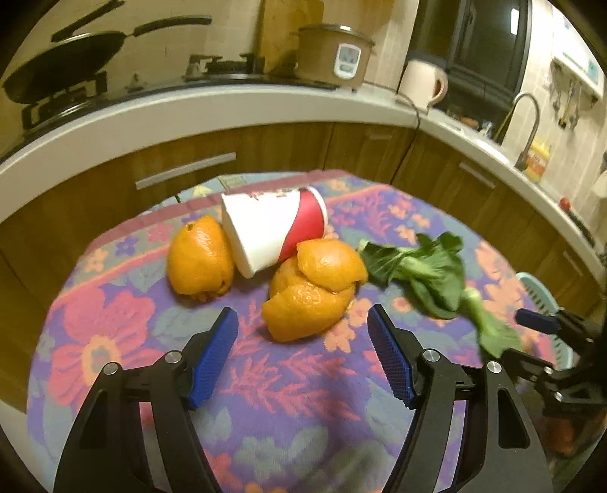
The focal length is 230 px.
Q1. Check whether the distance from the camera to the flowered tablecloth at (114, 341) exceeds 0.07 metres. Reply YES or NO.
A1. YES.

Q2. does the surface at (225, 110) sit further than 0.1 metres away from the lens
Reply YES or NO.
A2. YES.

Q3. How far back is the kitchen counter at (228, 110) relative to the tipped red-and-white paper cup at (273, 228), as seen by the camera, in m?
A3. 0.080 metres.

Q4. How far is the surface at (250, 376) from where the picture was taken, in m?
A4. 0.128 metres.

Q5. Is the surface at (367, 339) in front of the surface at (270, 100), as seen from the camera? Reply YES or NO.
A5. YES.

